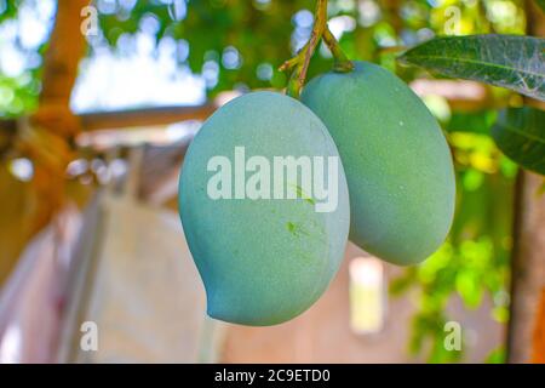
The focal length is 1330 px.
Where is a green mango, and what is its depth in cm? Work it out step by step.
Position in the image: (265, 216)
Edges: (258, 92), (265, 323)
Size in the image = √((265 − 258)² + (323 − 92)²) = 231 px
Actual size ≈ 11.0 cm
Depth = focal length × actual size / size in the image = 1330 × 11.0 / 231 = 63.3 cm
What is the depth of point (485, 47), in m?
0.724
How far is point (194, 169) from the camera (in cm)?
64.9
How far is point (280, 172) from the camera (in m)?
0.633
